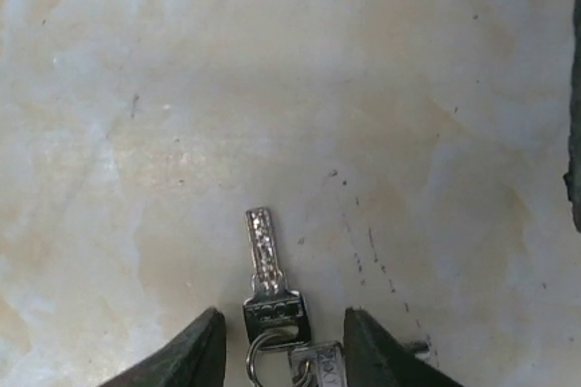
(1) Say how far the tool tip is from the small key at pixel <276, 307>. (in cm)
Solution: I estimate 0.4 centimeters.
